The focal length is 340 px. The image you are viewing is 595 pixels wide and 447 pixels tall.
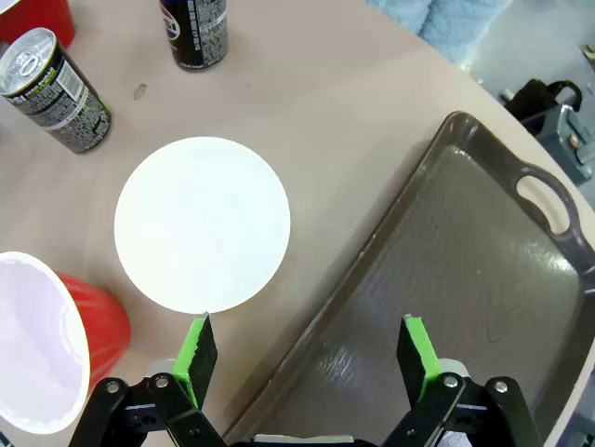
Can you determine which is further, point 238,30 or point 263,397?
point 238,30

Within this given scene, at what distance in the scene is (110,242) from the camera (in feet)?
0.803

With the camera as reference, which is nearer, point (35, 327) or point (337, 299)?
point (35, 327)

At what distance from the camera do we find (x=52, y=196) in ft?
0.800

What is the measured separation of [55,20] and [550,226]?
1.819 feet

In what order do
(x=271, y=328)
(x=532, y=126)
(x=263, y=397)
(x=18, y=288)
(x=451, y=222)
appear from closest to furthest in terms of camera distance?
(x=18, y=288), (x=263, y=397), (x=271, y=328), (x=451, y=222), (x=532, y=126)

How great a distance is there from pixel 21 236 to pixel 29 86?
0.506ft

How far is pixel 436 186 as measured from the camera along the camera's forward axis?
278mm

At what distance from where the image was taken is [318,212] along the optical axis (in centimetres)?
26.9

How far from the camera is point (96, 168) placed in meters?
0.254

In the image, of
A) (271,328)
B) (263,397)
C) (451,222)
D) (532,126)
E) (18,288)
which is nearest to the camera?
(18,288)

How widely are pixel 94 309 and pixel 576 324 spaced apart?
448mm

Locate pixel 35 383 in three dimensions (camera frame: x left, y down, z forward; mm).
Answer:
(141, 82, 128)

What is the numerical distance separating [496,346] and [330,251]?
0.180 m

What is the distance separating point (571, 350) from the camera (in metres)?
0.267

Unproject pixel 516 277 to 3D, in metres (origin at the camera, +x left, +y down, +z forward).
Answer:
(-0.208, 0.045, 0.274)

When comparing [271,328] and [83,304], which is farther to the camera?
[271,328]

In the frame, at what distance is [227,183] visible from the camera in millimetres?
216

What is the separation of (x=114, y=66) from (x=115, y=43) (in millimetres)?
34

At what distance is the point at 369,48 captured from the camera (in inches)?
12.03

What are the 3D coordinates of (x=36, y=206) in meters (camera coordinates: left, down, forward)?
(0.237, -0.022, 0.240)

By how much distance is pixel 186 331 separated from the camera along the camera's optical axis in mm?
241

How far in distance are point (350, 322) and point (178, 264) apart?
5.24 inches
